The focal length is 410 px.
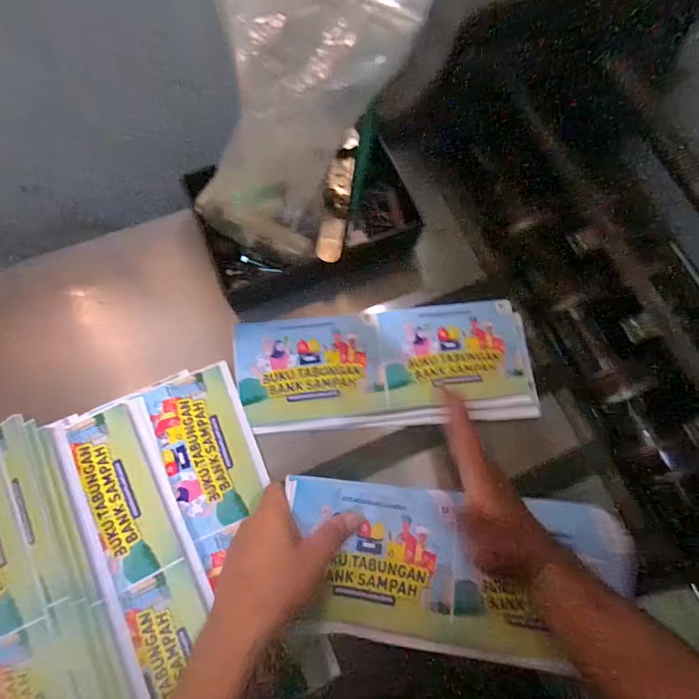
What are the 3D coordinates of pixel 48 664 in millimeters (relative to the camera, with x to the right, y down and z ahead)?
(-234, 245, 316)

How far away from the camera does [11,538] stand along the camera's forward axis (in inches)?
13.11

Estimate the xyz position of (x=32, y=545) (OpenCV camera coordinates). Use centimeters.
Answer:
(-25.7, 15.9, 33.0)

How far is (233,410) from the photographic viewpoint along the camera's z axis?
413mm

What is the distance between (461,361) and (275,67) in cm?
32.3

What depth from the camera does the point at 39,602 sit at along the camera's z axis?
0.321m

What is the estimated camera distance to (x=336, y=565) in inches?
14.18

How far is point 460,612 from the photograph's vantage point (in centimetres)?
34.8

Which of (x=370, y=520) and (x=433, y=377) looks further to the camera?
(x=433, y=377)

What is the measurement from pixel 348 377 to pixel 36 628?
1.076 feet

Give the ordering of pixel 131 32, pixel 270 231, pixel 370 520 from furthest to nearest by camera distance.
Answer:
pixel 131 32, pixel 270 231, pixel 370 520

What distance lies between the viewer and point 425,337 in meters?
0.445

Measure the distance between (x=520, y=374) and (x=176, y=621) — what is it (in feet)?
1.319

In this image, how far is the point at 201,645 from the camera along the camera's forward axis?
28.8 centimetres

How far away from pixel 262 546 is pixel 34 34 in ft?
2.317

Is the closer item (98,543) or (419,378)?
(98,543)

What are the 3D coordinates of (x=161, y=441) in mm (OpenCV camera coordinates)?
(-183, 90, 396)

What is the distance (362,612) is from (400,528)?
0.247 ft

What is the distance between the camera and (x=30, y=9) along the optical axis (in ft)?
1.716

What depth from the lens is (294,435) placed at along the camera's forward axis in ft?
1.369

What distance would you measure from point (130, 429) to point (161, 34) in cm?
61.5

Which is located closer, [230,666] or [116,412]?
[230,666]

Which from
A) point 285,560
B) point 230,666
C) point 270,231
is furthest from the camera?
point 270,231
